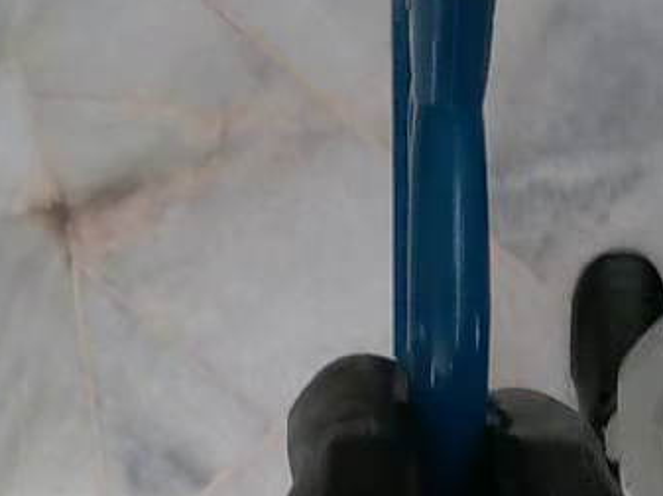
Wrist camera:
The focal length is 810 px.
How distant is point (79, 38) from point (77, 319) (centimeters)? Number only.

24.7

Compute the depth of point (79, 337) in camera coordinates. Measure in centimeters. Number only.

69.4

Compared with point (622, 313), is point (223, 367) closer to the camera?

No

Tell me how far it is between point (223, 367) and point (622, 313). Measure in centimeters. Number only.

32.2

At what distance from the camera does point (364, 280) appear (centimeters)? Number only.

64.1

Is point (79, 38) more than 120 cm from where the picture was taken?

No

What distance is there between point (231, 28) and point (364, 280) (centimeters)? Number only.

24.1

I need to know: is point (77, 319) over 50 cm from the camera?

Yes

